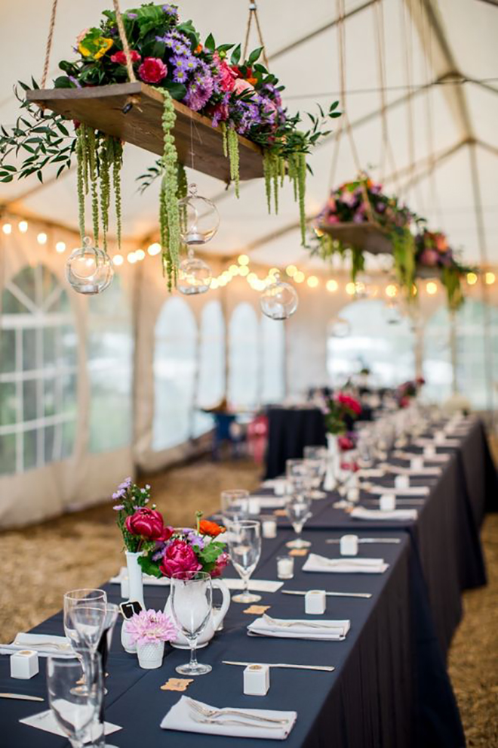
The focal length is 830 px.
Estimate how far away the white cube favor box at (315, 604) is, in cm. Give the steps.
Edges: (315, 590), (315, 615)
Actual size ≈ 7.2 cm
Size in pixels = 615 − 590 = 25 px
Depth = focal length × actual size ÷ size in pixels = 830 × 7.2 ÷ 25 = 239.0 cm
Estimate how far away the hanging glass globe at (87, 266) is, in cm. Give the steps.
Edges: (88, 237), (88, 295)
Actual size ≈ 16.5 cm
Size in pixels = 295 − 237 = 58 px
Depth = focal length × actual size ÷ size in pixels = 830 × 16.5 ÷ 58 = 236.1 cm
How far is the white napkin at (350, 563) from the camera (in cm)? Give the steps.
Edges: (305, 562), (388, 567)
Actual size ≈ 28.4 cm
Size in pixels = √((388 − 305)² + (567 − 562)²) = 83 px
Depth = focal length × actual size ÷ size in pixels = 830 × 28.4 ÷ 83 = 284.0 cm
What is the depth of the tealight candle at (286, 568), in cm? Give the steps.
Edges: (285, 555), (285, 580)
Actual size ≈ 8.1 cm
Size in pixels = 580 − 555 = 25 px
Depth = focal length × actual size ÷ size in pixels = 830 × 8.1 ÷ 25 = 268.9 cm
